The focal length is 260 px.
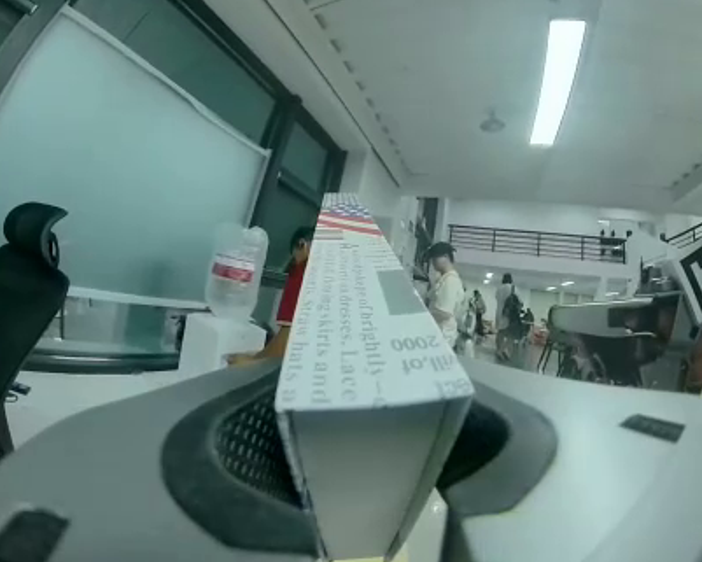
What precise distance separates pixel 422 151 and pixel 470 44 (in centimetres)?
161.0

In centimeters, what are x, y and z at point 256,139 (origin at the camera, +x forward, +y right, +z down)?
(182.0, -76.1, -110.2)

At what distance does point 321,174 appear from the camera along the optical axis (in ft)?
8.810

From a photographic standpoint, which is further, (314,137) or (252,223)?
(314,137)

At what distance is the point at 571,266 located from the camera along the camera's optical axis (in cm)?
739.3

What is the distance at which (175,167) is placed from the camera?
1.257m

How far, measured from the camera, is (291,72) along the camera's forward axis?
5.121ft

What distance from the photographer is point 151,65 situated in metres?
0.903

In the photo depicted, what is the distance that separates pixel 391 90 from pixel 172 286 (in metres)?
2.325

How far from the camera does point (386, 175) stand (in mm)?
3183

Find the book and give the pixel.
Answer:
(363,324)

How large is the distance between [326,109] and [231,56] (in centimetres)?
90.9

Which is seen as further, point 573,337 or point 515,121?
point 515,121

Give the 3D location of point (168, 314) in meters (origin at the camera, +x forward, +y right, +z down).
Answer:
(1.491, -1.131, 0.248)

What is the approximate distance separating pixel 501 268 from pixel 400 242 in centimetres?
697.0

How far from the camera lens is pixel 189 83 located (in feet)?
3.920

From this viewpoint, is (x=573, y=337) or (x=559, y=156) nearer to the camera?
(x=573, y=337)

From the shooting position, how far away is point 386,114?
2328 mm
